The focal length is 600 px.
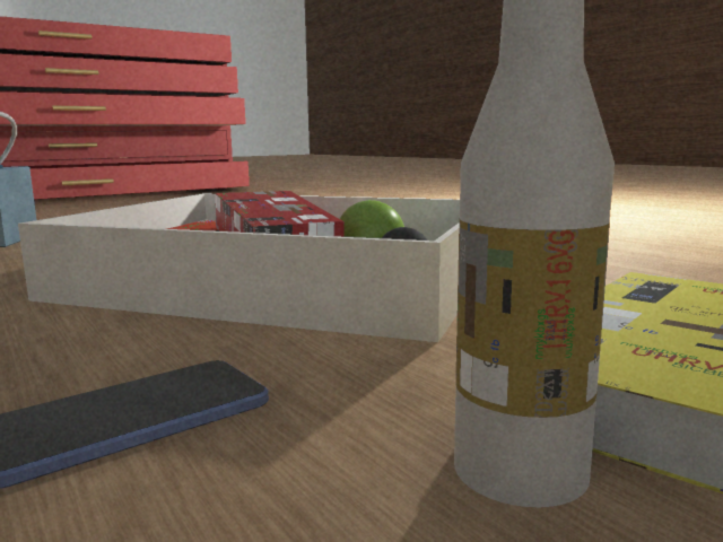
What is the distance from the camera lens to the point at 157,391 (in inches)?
13.54

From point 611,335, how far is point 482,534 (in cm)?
16.4

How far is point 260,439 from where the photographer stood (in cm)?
30.4

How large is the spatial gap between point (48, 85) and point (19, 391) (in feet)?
4.322

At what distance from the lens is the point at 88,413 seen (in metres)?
0.317

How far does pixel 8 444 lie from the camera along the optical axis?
0.938ft

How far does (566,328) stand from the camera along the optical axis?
0.752ft

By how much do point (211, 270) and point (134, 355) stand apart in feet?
0.329

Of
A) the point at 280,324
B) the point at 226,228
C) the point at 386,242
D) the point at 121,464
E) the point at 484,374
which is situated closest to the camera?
the point at 484,374

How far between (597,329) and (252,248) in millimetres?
304

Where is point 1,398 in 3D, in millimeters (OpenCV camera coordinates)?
(-215, 76, 358)

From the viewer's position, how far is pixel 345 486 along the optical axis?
26.2 centimetres

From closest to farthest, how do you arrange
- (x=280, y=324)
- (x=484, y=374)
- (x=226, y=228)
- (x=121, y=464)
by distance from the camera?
(x=484, y=374) → (x=121, y=464) → (x=280, y=324) → (x=226, y=228)

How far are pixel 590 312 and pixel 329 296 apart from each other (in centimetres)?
25.9

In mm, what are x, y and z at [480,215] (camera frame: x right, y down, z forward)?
(46, -22, 233)

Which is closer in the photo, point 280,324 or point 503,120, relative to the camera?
point 503,120

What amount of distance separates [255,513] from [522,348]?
127 millimetres

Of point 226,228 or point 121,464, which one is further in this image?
point 226,228

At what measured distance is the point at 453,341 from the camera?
444mm

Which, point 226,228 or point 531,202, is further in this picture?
point 226,228

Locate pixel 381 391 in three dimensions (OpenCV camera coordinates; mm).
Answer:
(12, 72, 360)

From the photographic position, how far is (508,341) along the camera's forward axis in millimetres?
234

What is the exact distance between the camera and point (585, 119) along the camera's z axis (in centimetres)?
22.0
